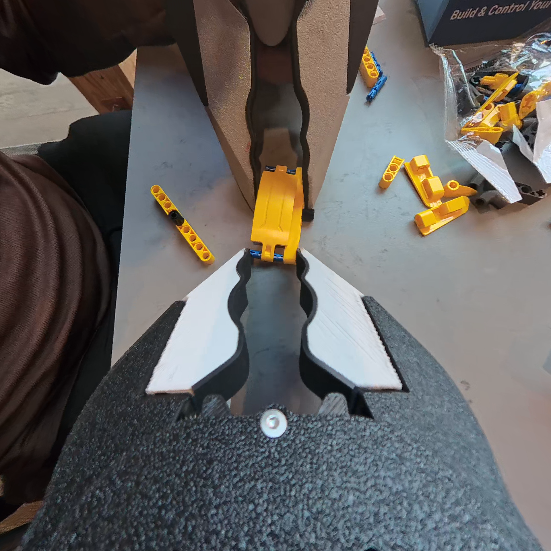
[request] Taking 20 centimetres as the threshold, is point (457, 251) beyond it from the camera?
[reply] no
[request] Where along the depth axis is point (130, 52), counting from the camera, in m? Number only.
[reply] 0.225
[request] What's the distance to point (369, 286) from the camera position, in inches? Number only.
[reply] 5.8
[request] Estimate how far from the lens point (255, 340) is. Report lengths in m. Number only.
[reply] 0.144
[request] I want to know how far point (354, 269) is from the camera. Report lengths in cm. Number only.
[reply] 15.0
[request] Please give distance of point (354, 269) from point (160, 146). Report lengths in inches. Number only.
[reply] 6.9
